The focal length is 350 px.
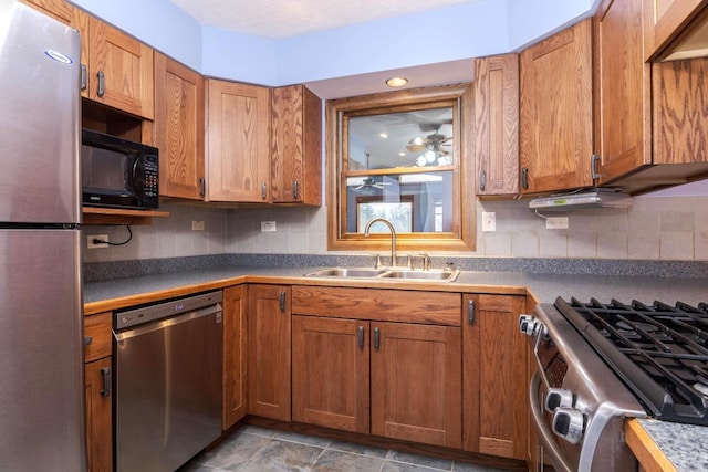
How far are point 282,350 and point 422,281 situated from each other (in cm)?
88

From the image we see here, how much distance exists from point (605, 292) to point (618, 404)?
1.11m

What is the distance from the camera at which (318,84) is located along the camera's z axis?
225 centimetres

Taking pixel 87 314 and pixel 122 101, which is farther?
pixel 122 101

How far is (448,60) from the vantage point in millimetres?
1938

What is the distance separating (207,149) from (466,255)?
5.66 ft

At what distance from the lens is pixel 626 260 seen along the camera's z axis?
189cm

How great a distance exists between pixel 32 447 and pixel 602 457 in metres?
1.32

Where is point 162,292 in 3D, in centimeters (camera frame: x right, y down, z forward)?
(-83, 25, 152)

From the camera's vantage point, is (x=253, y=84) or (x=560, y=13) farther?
(x=253, y=84)

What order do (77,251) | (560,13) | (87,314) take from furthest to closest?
1. (560,13)
2. (87,314)
3. (77,251)

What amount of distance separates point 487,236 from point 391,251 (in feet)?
2.03

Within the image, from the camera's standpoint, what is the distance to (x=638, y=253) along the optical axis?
187 cm

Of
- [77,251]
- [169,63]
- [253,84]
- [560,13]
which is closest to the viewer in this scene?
[77,251]

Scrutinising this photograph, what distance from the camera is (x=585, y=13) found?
152cm

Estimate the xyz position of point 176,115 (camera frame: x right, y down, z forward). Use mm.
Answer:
(-981, -666, 1926)

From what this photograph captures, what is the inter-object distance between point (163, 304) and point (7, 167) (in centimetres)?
80

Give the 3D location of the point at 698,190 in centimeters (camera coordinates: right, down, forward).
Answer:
(172, -23, 174)

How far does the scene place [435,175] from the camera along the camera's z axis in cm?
238

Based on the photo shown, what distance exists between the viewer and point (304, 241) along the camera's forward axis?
2568 millimetres

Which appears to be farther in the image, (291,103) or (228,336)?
(291,103)

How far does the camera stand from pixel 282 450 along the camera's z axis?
184 cm

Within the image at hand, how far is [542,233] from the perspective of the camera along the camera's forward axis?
2074 millimetres
